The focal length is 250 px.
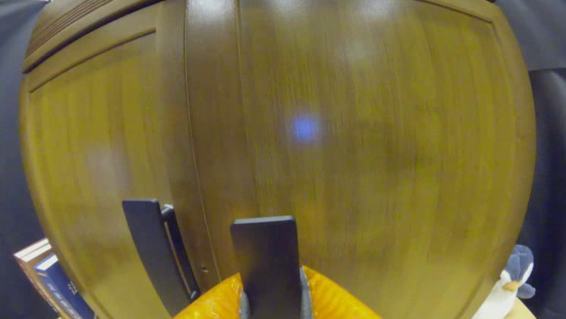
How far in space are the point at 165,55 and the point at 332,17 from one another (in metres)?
0.10

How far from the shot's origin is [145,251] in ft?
0.39

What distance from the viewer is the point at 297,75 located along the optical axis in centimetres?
12.0

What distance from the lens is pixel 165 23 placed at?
11.5 centimetres

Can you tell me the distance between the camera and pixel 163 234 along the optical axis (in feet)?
0.38

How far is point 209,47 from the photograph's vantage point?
117mm

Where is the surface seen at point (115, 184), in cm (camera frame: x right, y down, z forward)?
(-11.9, 1.8, 14.3)

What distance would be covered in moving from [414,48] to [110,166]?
21.6 cm

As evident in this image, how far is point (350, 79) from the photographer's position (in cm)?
11.9

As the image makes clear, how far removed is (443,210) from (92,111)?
256 millimetres

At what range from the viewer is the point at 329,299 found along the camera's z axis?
91 millimetres

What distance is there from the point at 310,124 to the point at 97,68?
160mm

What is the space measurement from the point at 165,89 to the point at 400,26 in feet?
0.47

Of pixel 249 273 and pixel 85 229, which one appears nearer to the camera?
pixel 249 273

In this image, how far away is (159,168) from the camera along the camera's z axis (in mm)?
137

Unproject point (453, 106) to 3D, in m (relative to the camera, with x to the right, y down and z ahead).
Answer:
(0.103, -0.038, 0.118)

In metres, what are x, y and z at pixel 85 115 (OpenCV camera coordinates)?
(-0.148, -0.042, 0.136)

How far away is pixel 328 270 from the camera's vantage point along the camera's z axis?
143 mm

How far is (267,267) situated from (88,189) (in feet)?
0.51
